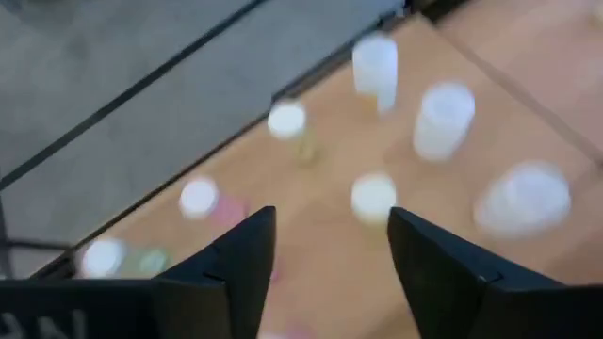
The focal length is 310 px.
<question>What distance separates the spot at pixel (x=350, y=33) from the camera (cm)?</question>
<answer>142 cm</answer>
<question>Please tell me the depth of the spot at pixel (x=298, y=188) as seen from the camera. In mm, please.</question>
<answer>259 mm</answer>
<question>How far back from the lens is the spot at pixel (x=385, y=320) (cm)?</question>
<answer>21 cm</answer>
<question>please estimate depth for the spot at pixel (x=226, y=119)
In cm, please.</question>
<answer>142 cm</answer>
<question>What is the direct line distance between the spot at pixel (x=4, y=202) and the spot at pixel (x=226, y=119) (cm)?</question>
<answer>127 cm</answer>
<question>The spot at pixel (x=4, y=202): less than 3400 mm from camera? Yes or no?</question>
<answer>yes</answer>
